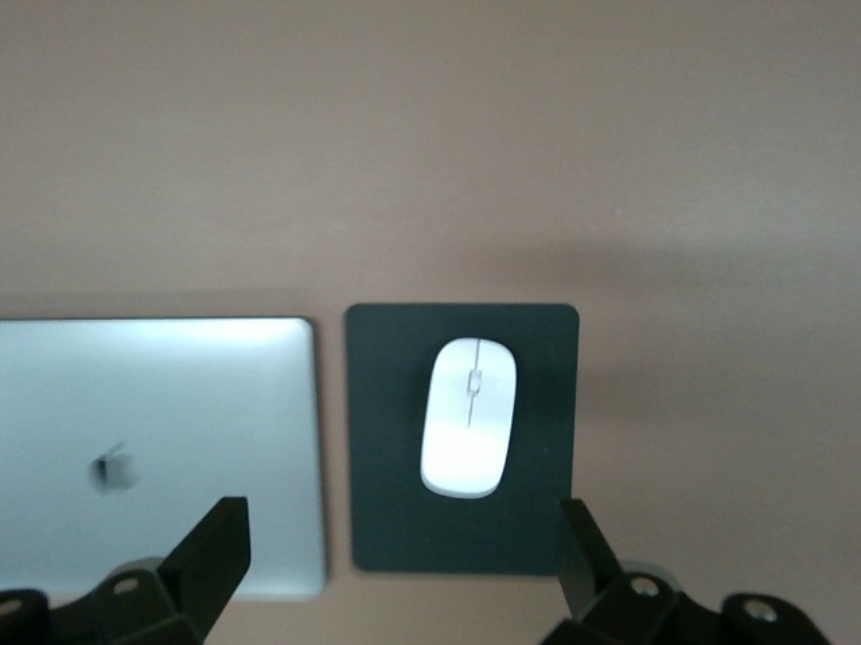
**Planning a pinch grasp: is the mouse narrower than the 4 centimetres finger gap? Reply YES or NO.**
NO

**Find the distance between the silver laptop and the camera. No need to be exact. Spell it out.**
thirty-seven centimetres

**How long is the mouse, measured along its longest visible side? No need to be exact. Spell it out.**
eleven centimetres

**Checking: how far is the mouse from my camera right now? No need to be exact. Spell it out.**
thirty-five centimetres

